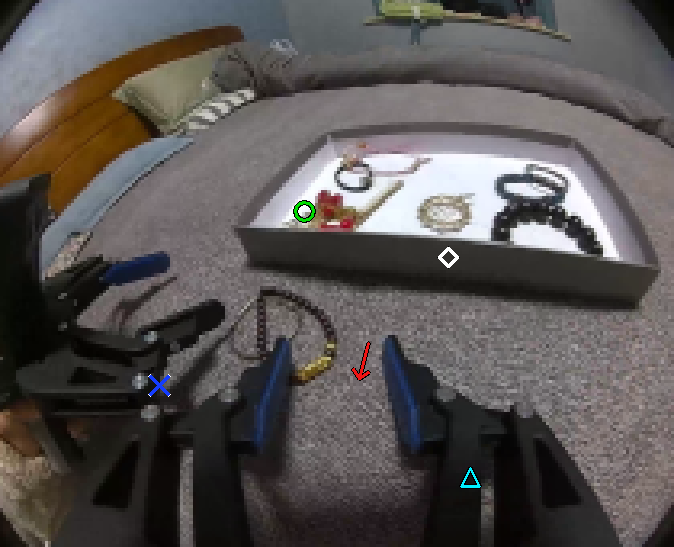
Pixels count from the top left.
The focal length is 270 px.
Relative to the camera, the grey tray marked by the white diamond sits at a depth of 13 centimetres.
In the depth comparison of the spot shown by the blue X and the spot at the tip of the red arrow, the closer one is the spot shown by the blue X.
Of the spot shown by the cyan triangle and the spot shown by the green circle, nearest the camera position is the spot shown by the cyan triangle.
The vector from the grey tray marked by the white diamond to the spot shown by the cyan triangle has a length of 10 centimetres.
